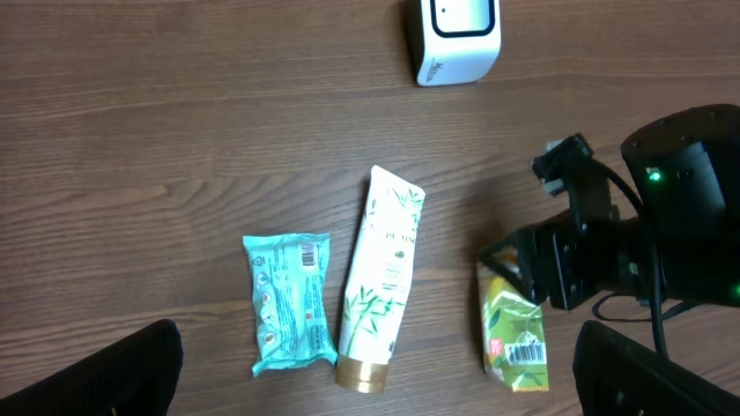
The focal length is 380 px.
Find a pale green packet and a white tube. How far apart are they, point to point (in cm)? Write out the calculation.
Pale green packet: pixel (289, 258), depth ≈ 36.5 cm
White tube: pixel (378, 282), depth ≈ 36.4 cm
Offset across the image ≈ 8.9 cm
Depth offset = 36.5 - 36.4 = 0.1 cm
Distance = √(offset across the image² + depth offset²) = √(8.9² + 0.1²) = 8.9 cm
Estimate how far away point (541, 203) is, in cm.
44.7
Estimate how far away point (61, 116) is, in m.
0.376
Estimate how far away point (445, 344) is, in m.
0.398
